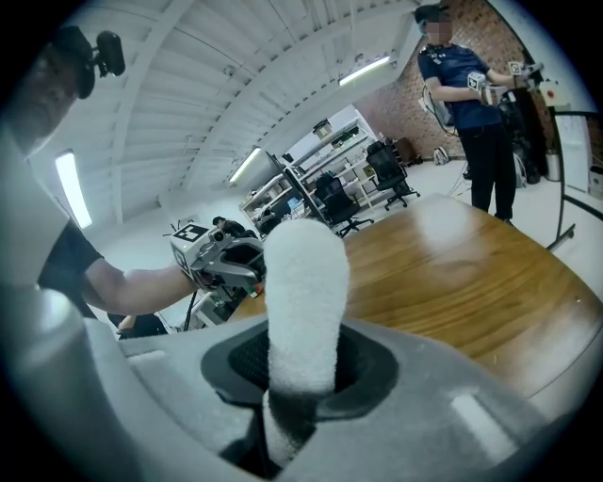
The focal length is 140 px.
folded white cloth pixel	(303, 301)
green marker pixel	no green marker in view
